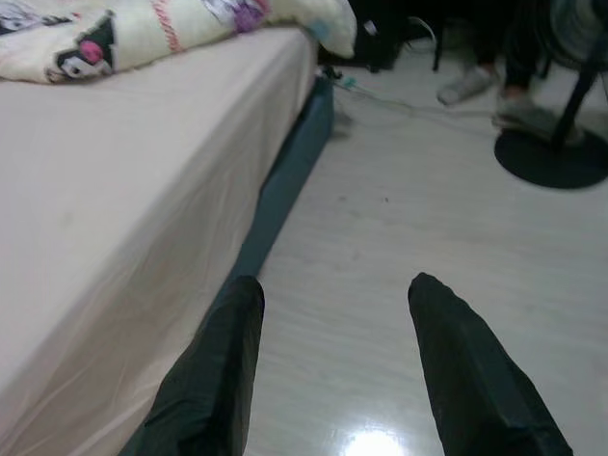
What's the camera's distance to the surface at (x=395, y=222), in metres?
Approximately 1.090 metres.
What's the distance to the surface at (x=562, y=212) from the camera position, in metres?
I'd estimate 1.047 metres.
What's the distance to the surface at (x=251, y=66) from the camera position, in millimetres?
That's 842 millimetres.
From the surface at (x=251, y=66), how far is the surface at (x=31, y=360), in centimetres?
Close to 66.4 centimetres.
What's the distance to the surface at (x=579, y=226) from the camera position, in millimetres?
About 1010 millimetres.
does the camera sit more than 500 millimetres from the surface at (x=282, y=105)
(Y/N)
Y
